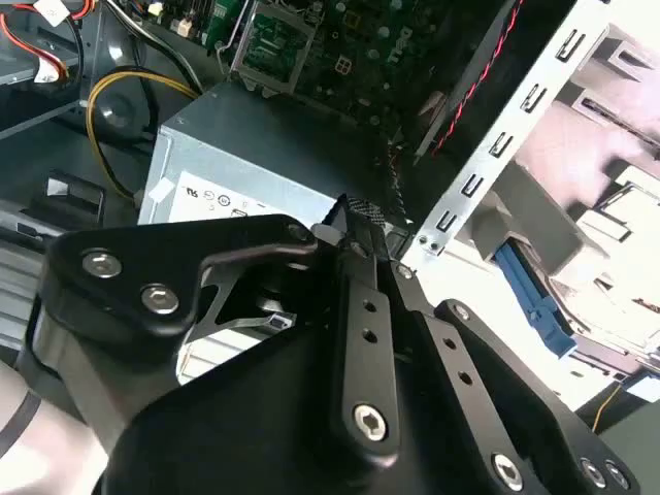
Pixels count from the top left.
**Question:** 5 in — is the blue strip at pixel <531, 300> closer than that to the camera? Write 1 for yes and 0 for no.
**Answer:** 0

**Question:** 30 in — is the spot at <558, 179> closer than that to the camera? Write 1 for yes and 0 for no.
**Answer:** 1

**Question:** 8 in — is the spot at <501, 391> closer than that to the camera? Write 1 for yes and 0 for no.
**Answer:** 1

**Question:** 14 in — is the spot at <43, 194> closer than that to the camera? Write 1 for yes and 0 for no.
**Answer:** 1

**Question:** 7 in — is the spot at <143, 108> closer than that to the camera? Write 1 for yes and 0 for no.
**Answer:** 0

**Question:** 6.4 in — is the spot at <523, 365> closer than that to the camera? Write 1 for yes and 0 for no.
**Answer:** 1

